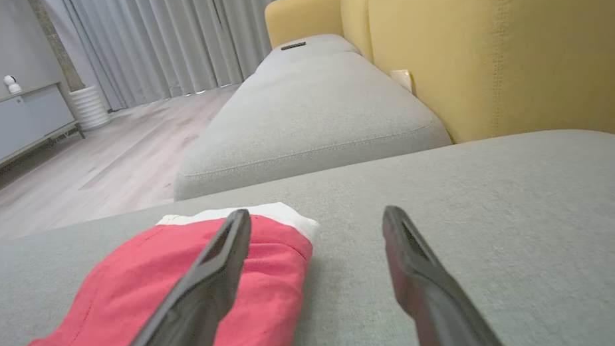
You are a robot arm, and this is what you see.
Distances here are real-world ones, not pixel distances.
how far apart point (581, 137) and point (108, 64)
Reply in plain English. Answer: I'd say 4.28 metres.
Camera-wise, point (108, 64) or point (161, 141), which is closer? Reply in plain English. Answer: Looks like point (161, 141).
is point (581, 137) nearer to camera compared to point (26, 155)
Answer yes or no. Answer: yes
